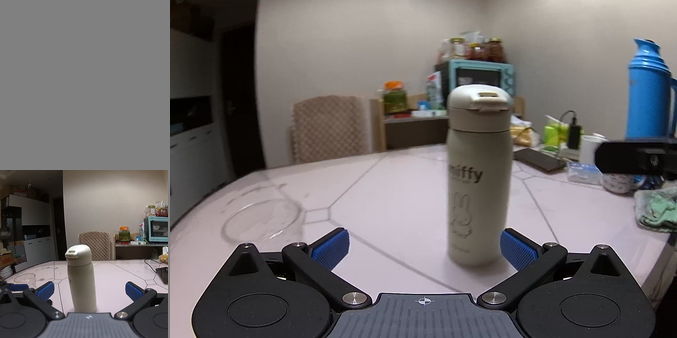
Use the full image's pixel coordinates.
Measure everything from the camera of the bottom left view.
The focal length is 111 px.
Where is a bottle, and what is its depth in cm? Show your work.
Location: (82, 279)
Edge pixels: (68, 281), (94, 277)
Span in the image = √((94 - 68)² + (281 - 277)²) = 26 px
Physical span ≈ 6.4 cm
Distance = focal length · physical span / span in the image = 111 · 6.4 / 26 = 27.3 cm
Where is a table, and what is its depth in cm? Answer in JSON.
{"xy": [121, 275], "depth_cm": 52.8}
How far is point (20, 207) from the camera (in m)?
1.97
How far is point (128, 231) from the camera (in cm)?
131.2
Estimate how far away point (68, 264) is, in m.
0.26
